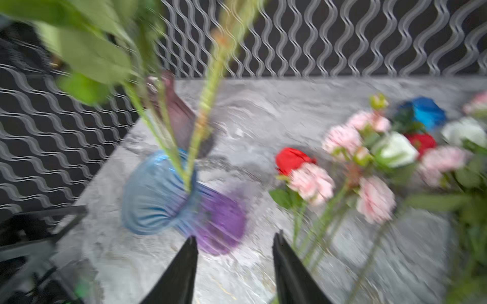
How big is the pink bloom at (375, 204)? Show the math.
True span ≈ 6.8 cm
Edges: (373, 222), (379, 179)
Apparent span = √((379 - 373)² + (222 - 179)²) = 43 px
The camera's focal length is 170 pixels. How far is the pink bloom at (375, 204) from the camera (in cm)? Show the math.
Depth = focal length × true span / apparent span = 170 × 6.8 / 43 = 26.9 cm
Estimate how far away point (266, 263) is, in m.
0.316
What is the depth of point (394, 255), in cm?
27.2
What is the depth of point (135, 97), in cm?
17.3
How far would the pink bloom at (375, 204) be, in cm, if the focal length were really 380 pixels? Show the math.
Depth = focal length × true span / apparent span = 380 × 6.8 / 43 = 60.1 cm
